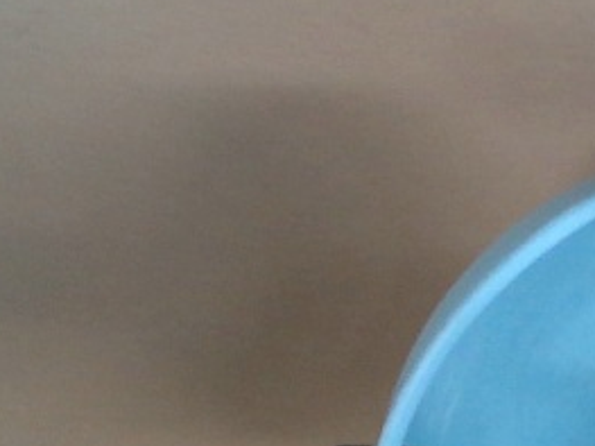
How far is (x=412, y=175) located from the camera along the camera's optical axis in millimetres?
326

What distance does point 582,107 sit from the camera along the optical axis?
313mm

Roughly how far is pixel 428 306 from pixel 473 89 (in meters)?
0.086

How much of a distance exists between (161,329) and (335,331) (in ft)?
0.221

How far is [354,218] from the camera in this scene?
33.3 cm

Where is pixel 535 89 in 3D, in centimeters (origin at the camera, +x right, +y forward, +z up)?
(8.7, 31.3, 4.9)

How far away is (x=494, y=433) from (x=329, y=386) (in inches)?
6.92

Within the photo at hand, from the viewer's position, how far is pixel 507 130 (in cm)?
31.8

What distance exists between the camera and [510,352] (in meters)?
0.174

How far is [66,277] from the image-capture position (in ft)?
1.153

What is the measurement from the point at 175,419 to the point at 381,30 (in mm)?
174

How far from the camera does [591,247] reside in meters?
0.164

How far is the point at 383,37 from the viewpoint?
1.032 ft

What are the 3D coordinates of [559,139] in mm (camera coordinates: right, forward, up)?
(98, 316, 31)

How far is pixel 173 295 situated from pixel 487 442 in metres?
0.191

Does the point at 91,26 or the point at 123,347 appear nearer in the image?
the point at 91,26

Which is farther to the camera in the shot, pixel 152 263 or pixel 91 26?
pixel 152 263

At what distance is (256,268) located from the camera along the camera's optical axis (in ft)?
1.124

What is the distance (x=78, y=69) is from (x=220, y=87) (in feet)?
0.168

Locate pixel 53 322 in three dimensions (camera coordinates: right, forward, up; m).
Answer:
(-0.092, 0.357, -0.038)
